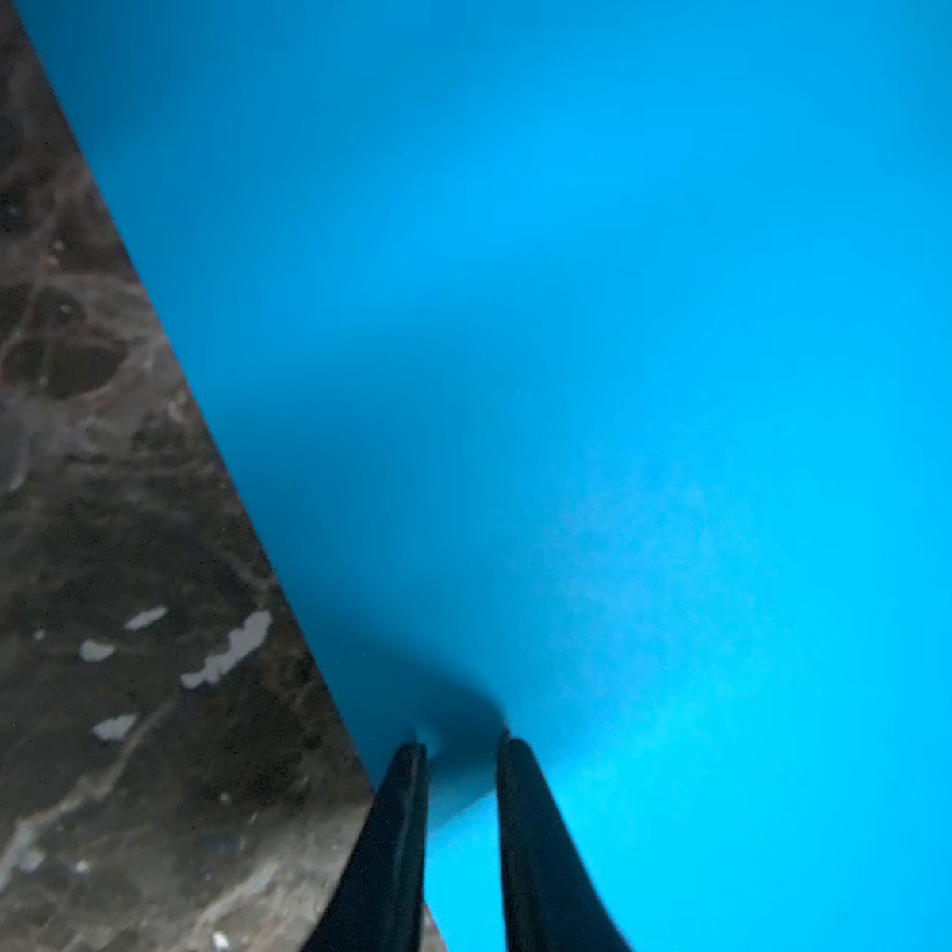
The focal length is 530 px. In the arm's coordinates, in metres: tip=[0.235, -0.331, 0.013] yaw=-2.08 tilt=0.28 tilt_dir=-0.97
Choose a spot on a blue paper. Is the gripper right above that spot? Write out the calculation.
Blue paper: pixel (702, 332)
Spot straight below the gripper: (454, 764)
Offset right in the picture ~ 0.038 m
Offset up in the picture ~ 0.070 m
Picture right, in the arm's axes = (cos(yaw), sin(yaw)) = (cos(-2.08), sin(-2.08)) = (-0.487, -0.873)
Picture up, in the arm's axes = (-sin(yaw), cos(yaw)) = (0.873, -0.487)
Move = offset right * picture right + offset up * picture up = 0.038 * (-0.487, -0.873) + 0.070 * (0.873, -0.487) = (0.043, -0.067) m
New position = tip + move = (0.235, -0.331) + (0.043, -0.067) = (0.278, -0.398) m
Length of the move = sqrt(0.043**2 + (-0.067)**2) = 0.080 m
Lined up (within 0.02 m)? 0.080 >= 0.02, so no
